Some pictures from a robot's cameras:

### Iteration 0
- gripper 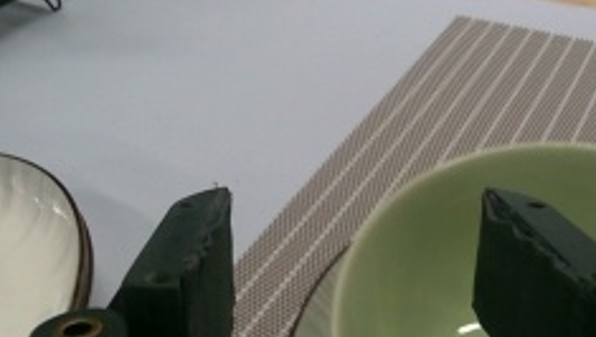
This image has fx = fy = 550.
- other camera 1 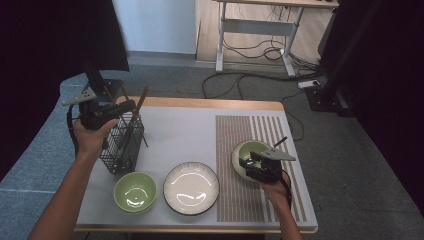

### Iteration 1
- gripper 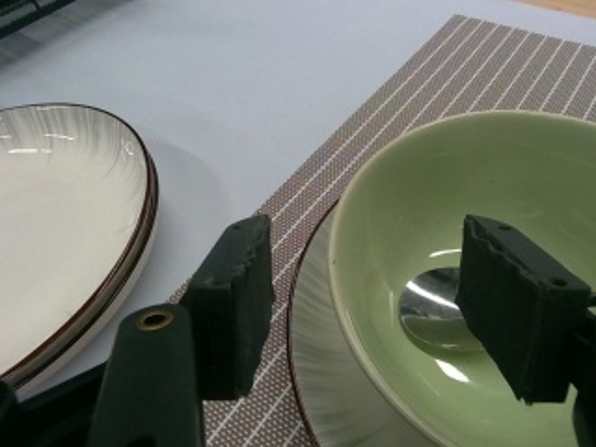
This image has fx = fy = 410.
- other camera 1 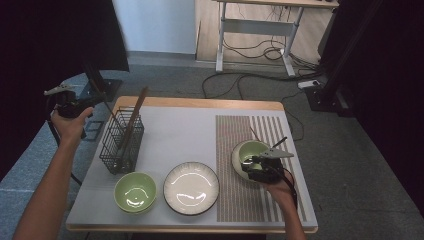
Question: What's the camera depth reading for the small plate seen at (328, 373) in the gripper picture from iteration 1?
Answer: 145 mm

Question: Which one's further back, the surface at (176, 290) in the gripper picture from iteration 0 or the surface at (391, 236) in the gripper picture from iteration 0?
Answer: the surface at (391, 236) in the gripper picture from iteration 0

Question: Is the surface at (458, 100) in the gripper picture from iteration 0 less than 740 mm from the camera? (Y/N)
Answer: Y

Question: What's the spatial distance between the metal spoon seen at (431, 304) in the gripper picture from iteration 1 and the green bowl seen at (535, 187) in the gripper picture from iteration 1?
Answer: 63 mm

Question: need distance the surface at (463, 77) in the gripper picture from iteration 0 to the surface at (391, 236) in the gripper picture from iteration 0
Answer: 193 mm

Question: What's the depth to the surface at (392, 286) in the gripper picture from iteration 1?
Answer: 163 mm

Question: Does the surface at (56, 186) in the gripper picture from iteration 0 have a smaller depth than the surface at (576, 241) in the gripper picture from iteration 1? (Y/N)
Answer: N

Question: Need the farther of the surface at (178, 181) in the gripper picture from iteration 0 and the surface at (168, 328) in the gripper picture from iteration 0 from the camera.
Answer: the surface at (178, 181) in the gripper picture from iteration 0

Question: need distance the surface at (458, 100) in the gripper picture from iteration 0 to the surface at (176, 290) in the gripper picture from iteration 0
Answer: 263 mm

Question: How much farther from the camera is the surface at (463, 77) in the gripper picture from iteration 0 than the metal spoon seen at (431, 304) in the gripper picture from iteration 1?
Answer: 162 mm

